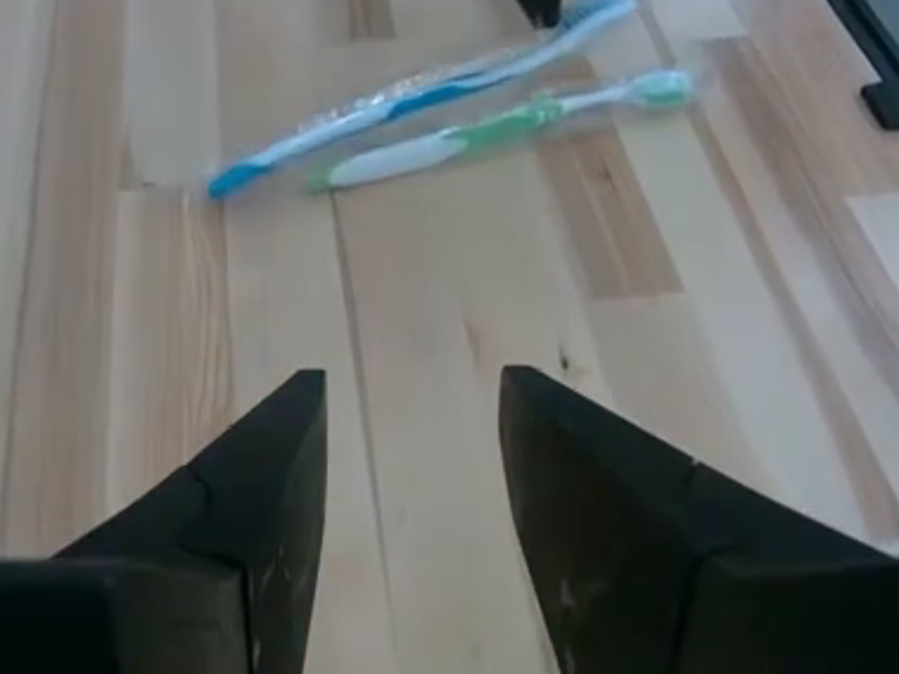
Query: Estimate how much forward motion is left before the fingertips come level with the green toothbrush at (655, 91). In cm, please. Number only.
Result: 26.8
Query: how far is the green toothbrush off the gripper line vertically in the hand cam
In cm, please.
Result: up: 0.4
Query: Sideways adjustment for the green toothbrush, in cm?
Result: right: 13.2
